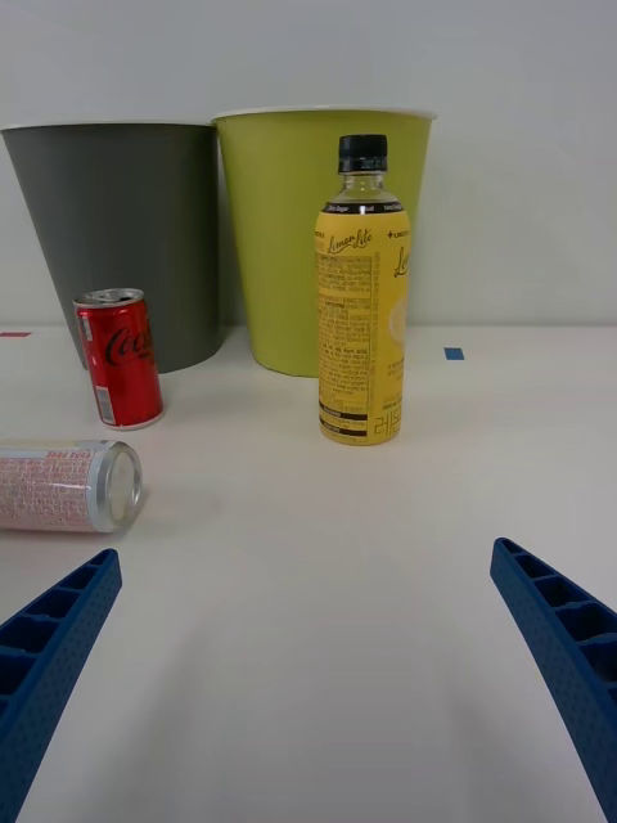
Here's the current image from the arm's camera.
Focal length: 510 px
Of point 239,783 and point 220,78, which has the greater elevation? Point 220,78.
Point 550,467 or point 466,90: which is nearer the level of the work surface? Point 550,467.
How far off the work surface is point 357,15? 32.2cm.
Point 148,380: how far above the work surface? 3.8cm.
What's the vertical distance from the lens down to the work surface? 19.2cm.
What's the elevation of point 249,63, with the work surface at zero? 28.7cm.
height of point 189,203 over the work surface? 16.0cm.
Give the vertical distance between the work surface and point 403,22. 31.4cm.
